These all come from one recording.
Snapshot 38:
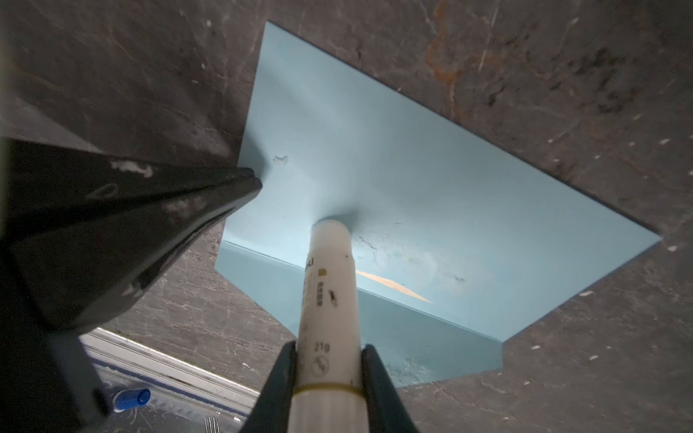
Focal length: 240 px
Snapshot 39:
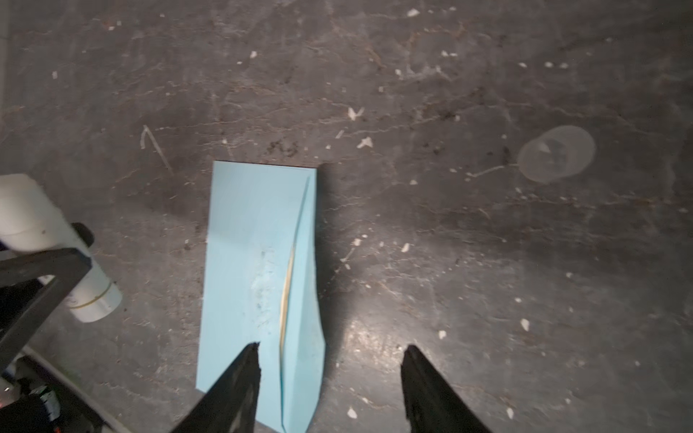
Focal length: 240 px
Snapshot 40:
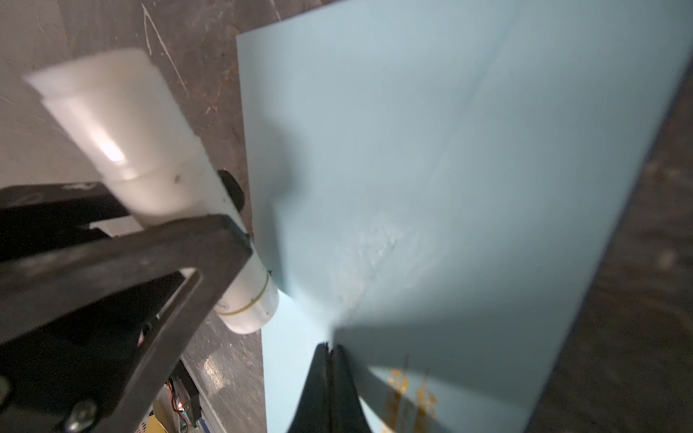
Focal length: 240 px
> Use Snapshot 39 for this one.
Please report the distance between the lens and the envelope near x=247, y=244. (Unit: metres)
0.226
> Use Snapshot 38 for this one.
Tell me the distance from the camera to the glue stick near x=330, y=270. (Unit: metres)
0.108
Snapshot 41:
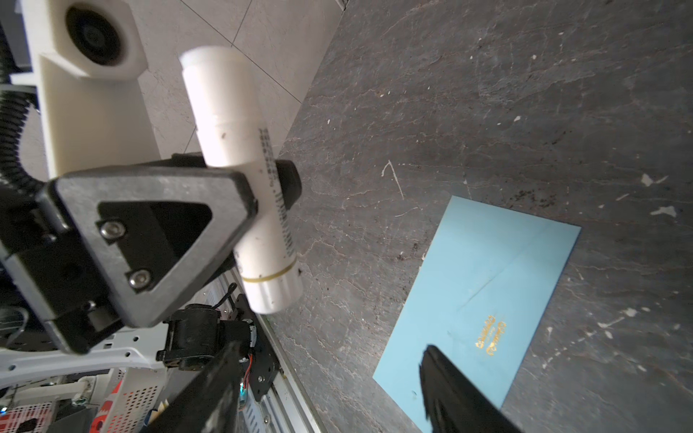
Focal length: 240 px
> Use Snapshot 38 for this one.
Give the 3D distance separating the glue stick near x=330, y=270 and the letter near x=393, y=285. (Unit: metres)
0.073
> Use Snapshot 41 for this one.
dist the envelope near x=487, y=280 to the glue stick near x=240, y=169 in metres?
0.247
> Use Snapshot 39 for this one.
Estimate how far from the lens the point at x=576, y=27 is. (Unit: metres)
0.143
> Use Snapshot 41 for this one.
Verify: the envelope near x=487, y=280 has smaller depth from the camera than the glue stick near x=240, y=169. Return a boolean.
false
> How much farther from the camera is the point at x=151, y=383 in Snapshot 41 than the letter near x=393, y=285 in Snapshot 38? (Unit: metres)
0.508
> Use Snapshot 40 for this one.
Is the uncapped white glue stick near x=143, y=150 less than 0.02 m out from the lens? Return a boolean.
false
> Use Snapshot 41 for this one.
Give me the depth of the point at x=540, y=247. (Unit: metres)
0.214
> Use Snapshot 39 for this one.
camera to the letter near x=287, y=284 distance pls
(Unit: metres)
0.213
